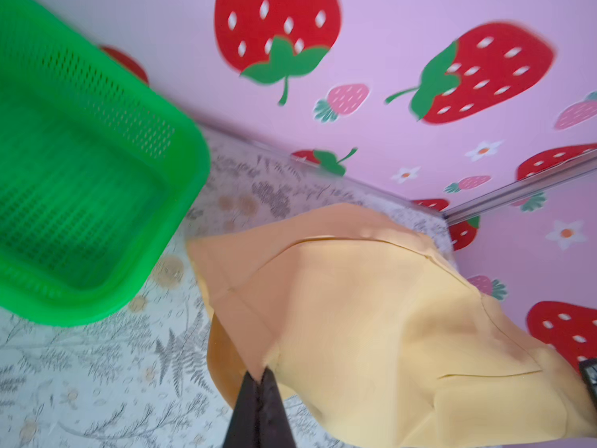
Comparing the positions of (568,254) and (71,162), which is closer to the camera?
(71,162)

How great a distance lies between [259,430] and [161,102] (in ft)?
1.20

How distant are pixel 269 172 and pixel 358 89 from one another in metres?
0.19

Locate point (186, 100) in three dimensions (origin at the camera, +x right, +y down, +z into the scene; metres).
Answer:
(-0.181, -0.186, 0.410)

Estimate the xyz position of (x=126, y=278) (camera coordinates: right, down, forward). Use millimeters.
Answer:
(-171, 51, 241)

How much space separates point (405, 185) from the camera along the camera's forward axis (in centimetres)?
70.3

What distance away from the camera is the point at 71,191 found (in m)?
0.31

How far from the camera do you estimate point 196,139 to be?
0.34m

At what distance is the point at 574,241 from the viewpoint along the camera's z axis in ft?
2.10

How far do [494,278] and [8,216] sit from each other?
0.95 metres

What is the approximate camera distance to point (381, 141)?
553 mm

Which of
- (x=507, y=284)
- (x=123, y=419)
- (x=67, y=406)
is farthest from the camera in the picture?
(x=507, y=284)

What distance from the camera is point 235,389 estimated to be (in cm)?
11.5

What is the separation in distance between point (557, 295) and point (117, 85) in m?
0.89

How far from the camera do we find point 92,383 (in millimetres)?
264

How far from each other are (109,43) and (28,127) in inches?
5.83

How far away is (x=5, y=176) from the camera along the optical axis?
271mm

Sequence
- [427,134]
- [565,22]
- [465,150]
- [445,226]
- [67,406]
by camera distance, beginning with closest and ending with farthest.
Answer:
[67,406] → [565,22] → [427,134] → [465,150] → [445,226]

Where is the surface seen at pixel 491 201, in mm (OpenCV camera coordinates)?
(486, -53, 761)

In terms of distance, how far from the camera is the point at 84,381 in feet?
0.85

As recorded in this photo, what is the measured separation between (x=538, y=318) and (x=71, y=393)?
0.86 m

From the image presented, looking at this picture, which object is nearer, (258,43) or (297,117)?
(258,43)
